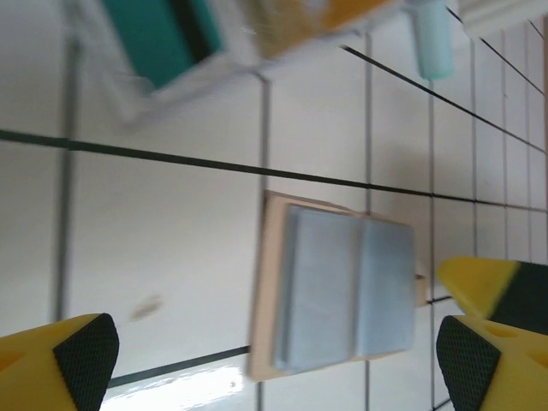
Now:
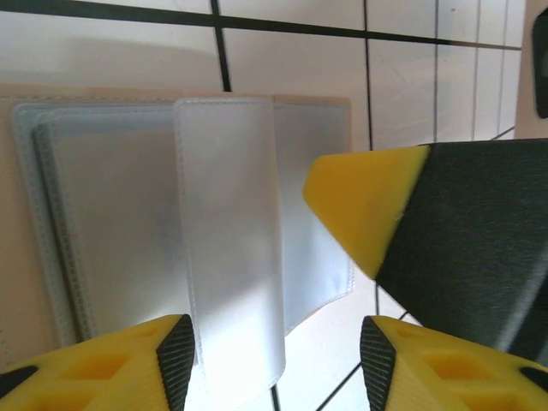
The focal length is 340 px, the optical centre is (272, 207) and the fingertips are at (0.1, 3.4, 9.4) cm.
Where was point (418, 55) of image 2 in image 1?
[463, 208]
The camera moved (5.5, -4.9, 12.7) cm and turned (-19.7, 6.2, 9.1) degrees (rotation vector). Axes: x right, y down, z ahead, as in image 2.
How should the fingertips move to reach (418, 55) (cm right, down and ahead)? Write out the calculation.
Same point in image 1: (463, 208)
Lens distortion: small
With the camera's turn undone = (463, 208) rotated by (19.7, -6.2, -9.1) degrees = (417, 61)
Disparity in y = 61 - 55 = 6 px, too small to triangulate
Depth ~ 22.9 cm
Right of the camera ~ 9.9 cm
Down from the camera ~ -10.4 cm
From the fingertips = (right, down, depth) - fingertips = (9.9, -10.4, 22.9) - (0.1, 3.4, 9.4) = (9.8, -13.8, 13.5) cm
Is that point where the fingertips would close? no
